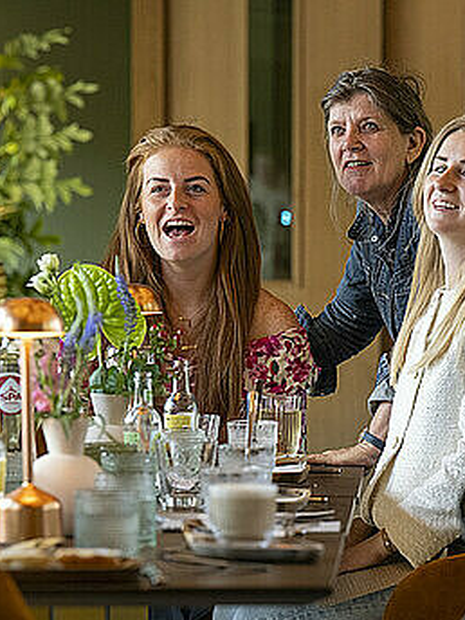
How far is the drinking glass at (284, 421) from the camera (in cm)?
592.6
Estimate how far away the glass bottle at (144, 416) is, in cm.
508.6
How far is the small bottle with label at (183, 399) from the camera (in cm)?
560.5
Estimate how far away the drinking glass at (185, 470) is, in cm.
491.0
